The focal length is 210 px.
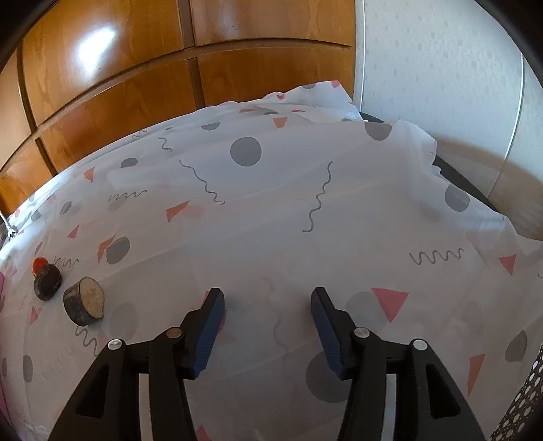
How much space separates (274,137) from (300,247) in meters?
0.111

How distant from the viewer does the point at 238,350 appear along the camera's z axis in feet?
0.336

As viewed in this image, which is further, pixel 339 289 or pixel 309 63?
pixel 309 63

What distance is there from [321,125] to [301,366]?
7.85 inches

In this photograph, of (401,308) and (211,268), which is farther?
(211,268)

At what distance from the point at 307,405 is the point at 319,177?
0.604ft

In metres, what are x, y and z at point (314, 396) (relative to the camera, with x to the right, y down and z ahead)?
(0.024, 0.082, 0.083)

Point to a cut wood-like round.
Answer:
(84, 301)

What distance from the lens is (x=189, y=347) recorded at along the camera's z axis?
69 millimetres

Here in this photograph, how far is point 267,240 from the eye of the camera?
153 millimetres

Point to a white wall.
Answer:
(441,68)

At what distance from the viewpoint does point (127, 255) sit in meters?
0.152

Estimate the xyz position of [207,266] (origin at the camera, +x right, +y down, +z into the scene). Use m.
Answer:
(-0.042, 0.021, 0.141)

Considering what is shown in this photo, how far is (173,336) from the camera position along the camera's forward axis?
0.072 meters

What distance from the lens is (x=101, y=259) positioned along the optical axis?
0.152m

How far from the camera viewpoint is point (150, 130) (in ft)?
1.054

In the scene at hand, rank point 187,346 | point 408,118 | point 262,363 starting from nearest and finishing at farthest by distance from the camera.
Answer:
point 187,346, point 262,363, point 408,118

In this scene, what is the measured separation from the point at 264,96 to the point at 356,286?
383mm

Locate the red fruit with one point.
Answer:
(39, 264)

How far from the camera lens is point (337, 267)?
0.439 feet
